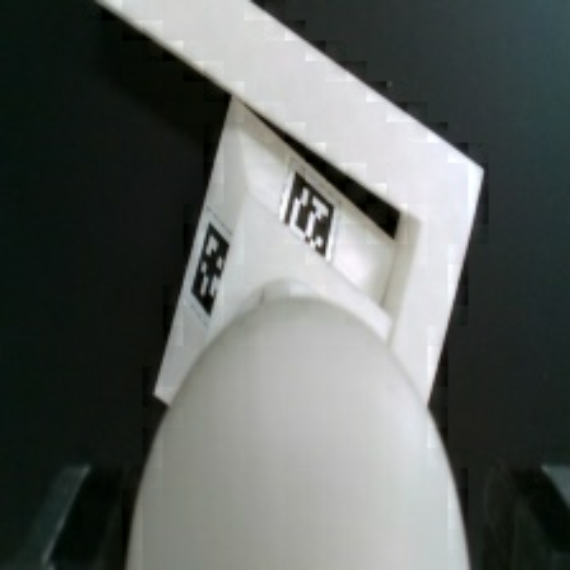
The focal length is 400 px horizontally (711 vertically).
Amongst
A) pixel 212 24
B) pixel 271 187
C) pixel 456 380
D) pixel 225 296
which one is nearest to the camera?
pixel 225 296

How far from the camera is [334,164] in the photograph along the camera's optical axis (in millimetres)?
166

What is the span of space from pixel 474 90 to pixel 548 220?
52 millimetres

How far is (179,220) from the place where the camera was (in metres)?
0.19

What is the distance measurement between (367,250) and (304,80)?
0.179ft

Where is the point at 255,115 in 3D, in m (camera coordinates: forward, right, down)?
(0.181, -0.015, -0.042)

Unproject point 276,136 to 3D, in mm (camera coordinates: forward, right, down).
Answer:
(180, -6, -37)

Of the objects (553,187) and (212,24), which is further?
(553,187)

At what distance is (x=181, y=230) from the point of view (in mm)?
194

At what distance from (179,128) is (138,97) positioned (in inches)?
0.79

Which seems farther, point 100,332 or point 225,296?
point 100,332

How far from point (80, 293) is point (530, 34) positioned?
0.23m

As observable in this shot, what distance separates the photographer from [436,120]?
0.19 m

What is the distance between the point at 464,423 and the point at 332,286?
105 millimetres

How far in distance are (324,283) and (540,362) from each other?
0.13m

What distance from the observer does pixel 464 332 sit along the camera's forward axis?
0.20 metres

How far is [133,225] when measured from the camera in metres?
0.19

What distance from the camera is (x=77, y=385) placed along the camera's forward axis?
7.89 inches

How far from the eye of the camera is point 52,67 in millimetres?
187

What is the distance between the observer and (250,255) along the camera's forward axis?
0.14 metres

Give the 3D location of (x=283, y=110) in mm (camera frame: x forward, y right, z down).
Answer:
(161, -2, -38)

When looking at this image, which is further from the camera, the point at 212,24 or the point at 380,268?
the point at 380,268

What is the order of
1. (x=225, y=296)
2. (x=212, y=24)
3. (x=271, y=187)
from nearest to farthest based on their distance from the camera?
(x=225, y=296) → (x=212, y=24) → (x=271, y=187)
